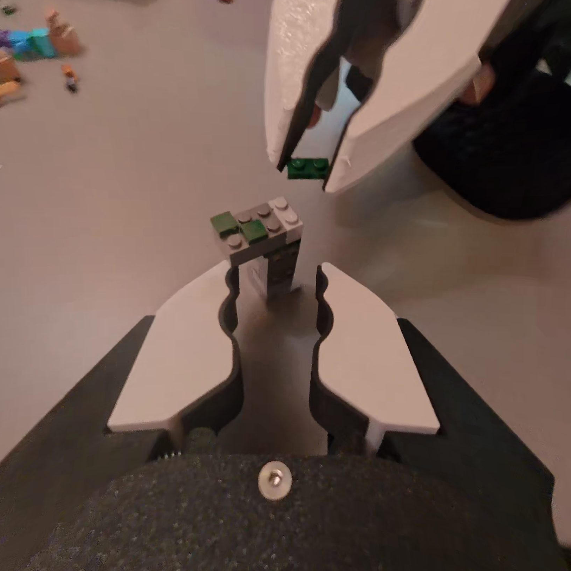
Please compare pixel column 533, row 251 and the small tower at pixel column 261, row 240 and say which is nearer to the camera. Pretty sure it's the small tower at pixel column 261, row 240.
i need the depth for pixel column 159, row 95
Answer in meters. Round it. Roughly 0.24 m from the viewpoint.
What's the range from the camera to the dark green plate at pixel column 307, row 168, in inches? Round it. Estimated at 4 in.
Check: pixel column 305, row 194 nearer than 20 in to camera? Yes
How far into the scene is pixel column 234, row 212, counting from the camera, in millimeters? It's roughly 193 mm from the lens.
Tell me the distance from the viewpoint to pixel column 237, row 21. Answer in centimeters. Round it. 30 cm.
